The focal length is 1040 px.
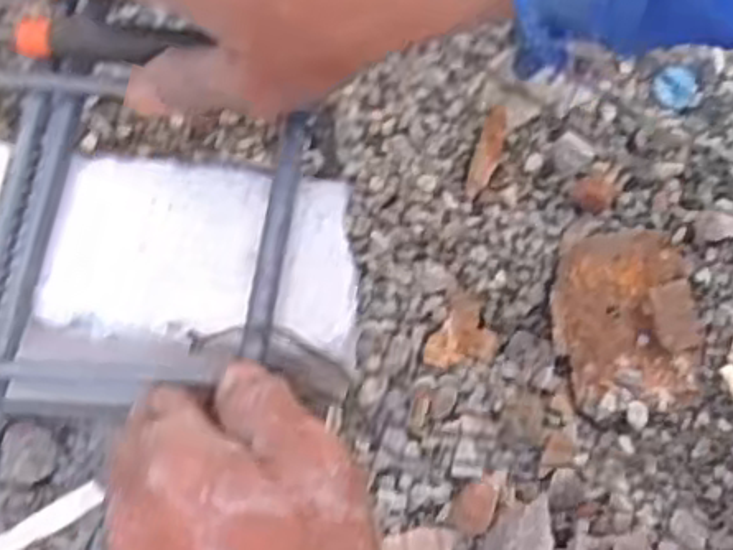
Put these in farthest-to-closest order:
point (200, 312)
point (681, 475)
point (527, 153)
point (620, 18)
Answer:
point (527, 153) → point (681, 475) → point (200, 312) → point (620, 18)

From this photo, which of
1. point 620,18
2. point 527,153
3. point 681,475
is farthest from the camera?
point 527,153

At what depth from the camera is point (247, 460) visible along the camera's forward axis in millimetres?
324

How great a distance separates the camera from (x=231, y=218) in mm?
407

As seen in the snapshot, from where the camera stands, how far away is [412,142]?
62.9 centimetres

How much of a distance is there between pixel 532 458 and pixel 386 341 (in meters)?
0.103

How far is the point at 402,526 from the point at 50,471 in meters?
0.194

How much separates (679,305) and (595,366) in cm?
6.0

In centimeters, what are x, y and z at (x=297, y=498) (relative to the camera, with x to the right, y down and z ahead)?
(-2.0, 6.6, 30.9)

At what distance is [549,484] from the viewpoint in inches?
22.04

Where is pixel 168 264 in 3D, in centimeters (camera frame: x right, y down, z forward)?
(-7.6, -0.4, 40.2)

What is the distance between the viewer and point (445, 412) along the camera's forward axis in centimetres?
57.3

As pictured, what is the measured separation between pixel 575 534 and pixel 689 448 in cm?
8.4

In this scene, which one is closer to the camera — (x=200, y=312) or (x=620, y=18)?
(x=620, y=18)

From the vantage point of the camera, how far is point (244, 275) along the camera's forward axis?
15.79 inches

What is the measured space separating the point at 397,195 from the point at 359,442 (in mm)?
148

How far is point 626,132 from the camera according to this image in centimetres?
62.8

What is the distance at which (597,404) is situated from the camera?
578mm

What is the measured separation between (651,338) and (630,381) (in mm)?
27

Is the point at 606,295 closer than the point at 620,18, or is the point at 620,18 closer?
the point at 620,18

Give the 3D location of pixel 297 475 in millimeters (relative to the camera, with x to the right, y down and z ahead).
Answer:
(-21, 60, 312)

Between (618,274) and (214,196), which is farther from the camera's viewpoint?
(618,274)

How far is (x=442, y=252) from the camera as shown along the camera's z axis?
60.7 centimetres
